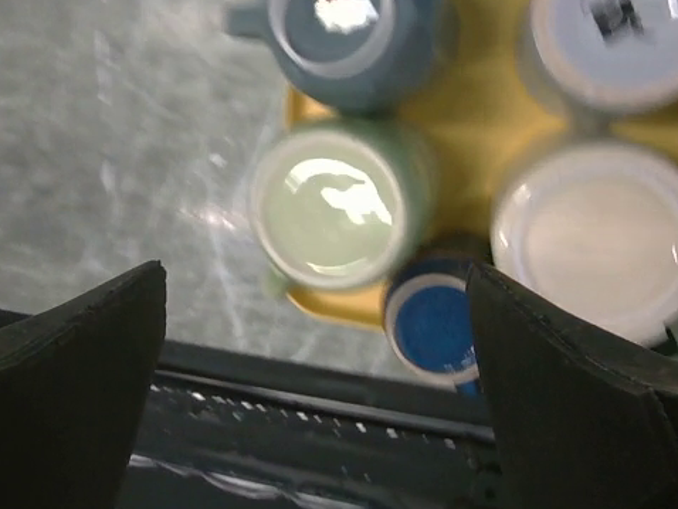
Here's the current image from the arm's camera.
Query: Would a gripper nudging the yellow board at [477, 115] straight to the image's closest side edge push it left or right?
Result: right
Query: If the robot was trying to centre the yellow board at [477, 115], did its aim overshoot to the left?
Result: yes
